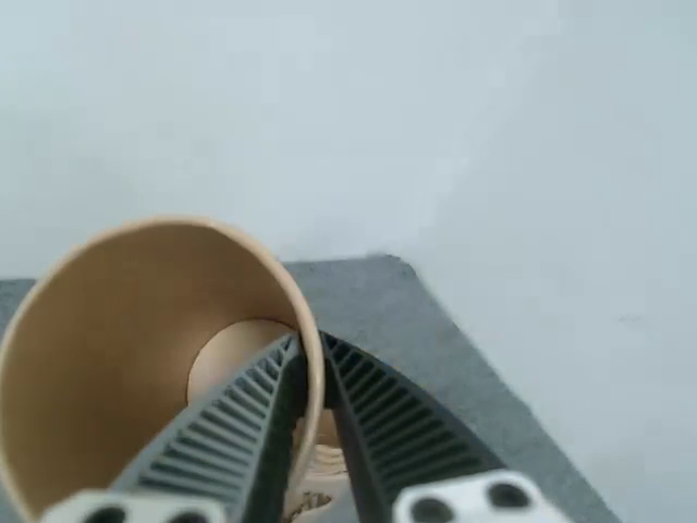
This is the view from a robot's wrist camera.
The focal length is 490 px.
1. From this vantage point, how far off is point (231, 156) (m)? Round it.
Close to 0.51 m.
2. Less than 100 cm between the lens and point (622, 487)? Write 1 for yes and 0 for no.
1
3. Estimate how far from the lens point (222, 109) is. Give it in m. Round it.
About 0.47 m from the camera.
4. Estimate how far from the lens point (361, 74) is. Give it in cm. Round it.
Roughly 53 cm from the viewpoint.
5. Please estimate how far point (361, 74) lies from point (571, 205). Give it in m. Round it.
I'd say 0.31 m.
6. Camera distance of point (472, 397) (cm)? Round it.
63 cm or so.
